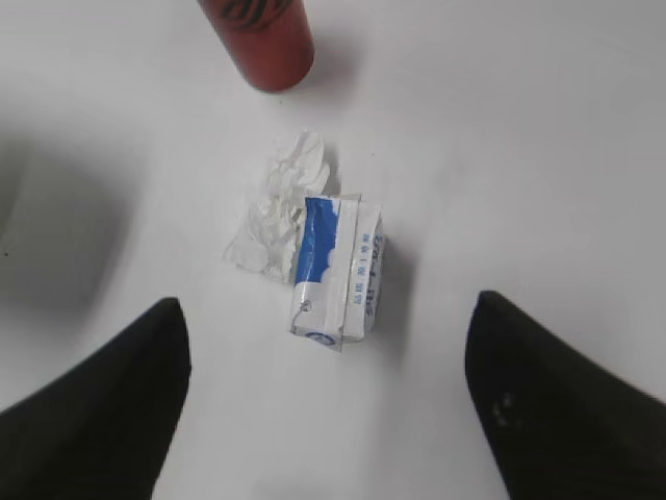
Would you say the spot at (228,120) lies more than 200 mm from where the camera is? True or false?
true
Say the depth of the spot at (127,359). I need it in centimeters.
The depth of the spot at (127,359) is 9.0 cm.
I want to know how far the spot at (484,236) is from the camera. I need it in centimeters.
In this image, the depth of the spot at (484,236) is roughly 30.2 cm.
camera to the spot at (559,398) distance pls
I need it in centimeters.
The spot at (559,398) has a depth from the camera of 7.9 cm.
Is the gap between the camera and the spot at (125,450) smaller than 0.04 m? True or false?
false
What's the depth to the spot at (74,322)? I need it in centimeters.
Relative to the camera, the spot at (74,322) sits at a depth of 32.5 cm.
